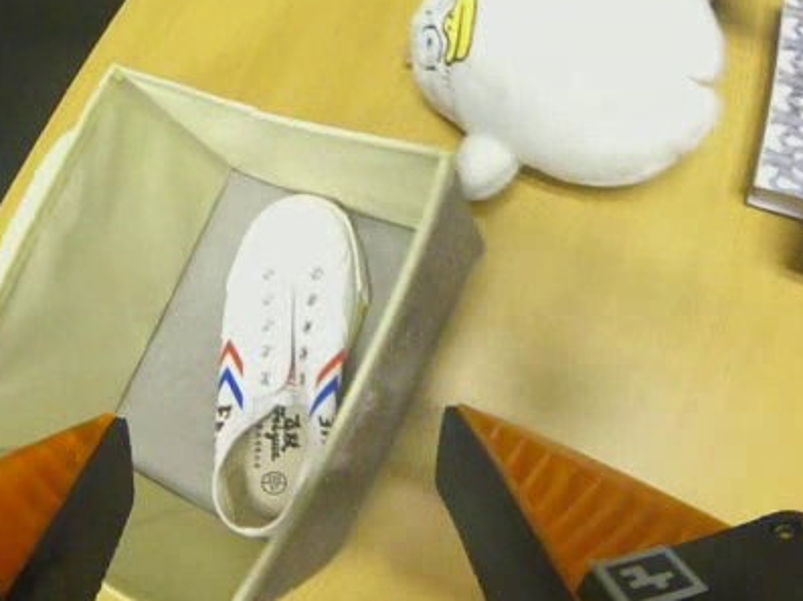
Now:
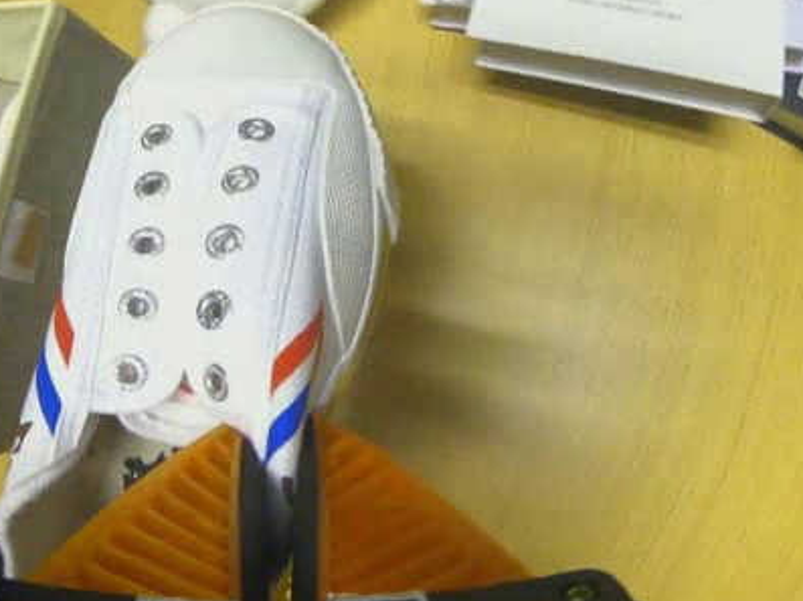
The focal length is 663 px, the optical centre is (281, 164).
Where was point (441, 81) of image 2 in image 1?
[746, 261]
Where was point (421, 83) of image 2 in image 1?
[729, 261]
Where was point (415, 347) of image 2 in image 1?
hidden
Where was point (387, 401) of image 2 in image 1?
hidden
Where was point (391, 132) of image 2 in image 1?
[698, 311]
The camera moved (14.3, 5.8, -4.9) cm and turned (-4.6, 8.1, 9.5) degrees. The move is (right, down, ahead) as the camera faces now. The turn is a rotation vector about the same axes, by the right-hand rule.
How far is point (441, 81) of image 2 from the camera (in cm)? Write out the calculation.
Match in image 1: (746, 261)
Lens distortion: too large to triangulate
Estimated depth ≈ 42.6 cm
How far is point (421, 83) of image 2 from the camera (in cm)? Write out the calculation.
Match in image 1: (729, 261)
Lens distortion: too large to triangulate
Estimated depth ≈ 43.0 cm
